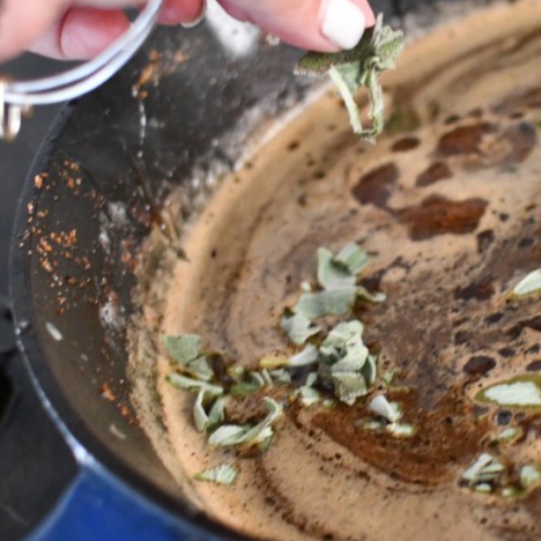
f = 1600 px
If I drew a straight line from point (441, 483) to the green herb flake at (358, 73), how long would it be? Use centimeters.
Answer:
12.7 centimeters
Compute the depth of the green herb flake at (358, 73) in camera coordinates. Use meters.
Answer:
0.479 meters
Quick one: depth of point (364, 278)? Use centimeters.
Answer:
49.9 centimeters
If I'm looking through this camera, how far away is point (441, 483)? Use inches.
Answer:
17.1 inches
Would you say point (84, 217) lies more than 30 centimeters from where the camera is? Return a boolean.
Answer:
true
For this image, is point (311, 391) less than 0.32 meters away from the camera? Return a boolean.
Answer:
false
